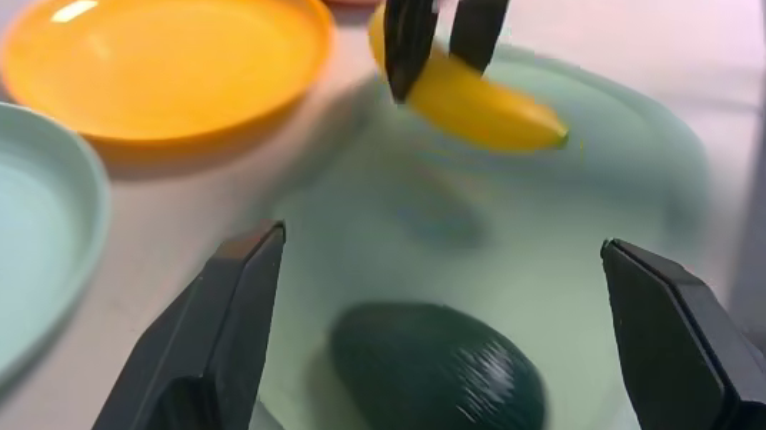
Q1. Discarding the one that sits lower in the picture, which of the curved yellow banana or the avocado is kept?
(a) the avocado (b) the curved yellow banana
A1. b

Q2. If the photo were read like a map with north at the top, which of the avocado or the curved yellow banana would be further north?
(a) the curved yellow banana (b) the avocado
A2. a

